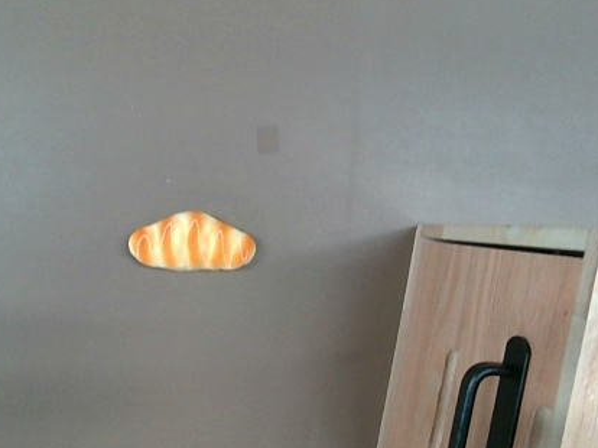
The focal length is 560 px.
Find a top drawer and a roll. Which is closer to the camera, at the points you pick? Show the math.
Top drawer: pixel (540, 356), depth ≈ 34.7 cm
Roll: pixel (192, 243), depth ≈ 59.0 cm
Depths: 34.7 < 59.0
Answer: top drawer
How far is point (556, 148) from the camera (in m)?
0.62
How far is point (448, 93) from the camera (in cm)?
61.3
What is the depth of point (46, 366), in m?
0.64
